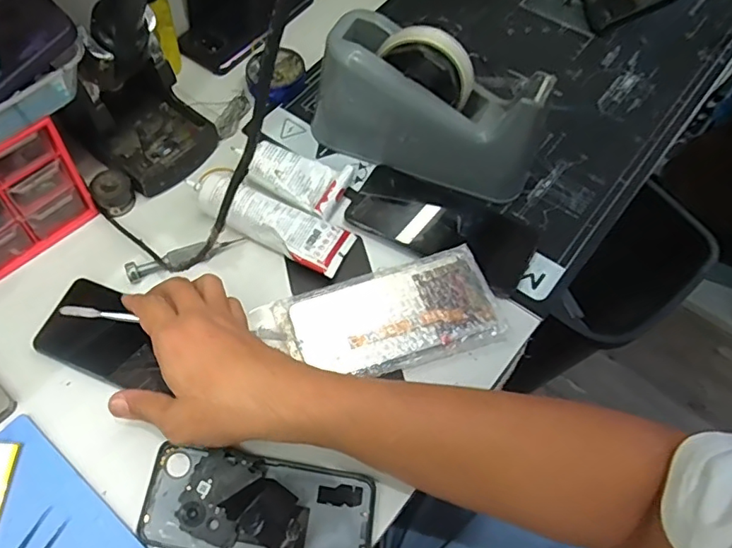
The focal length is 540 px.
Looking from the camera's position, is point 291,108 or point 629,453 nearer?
point 629,453

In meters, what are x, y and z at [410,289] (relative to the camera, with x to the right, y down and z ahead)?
(0.031, 0.015, 0.459)

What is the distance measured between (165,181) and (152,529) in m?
0.31

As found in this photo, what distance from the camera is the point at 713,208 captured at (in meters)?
1.27

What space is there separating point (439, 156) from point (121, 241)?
0.30 metres

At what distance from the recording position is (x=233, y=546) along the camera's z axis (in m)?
0.35

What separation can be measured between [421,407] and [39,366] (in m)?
0.31

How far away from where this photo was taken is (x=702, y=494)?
0.30 metres

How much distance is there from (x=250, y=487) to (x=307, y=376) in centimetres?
10.2

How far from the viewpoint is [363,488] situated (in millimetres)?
386

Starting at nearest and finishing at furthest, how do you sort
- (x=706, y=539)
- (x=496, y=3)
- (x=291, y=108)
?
(x=706, y=539) → (x=291, y=108) → (x=496, y=3)

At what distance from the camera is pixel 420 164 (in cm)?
52.6

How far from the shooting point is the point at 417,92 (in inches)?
19.29

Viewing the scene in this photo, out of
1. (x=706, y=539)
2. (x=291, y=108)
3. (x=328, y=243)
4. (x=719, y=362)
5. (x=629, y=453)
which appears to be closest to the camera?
(x=706, y=539)

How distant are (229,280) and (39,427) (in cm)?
20.0

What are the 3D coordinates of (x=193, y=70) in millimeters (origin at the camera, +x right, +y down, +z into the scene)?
(-195, -222, 593)

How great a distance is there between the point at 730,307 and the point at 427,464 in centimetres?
132.9

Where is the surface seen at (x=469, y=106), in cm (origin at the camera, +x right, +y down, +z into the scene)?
(8.4, -14.6, 52.6)

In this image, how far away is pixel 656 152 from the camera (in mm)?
593

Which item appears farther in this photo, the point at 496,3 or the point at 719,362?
the point at 719,362

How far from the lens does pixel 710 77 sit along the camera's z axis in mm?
654

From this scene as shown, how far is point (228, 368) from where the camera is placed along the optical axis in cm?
32.4

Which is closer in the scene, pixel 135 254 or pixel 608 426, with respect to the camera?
pixel 608 426
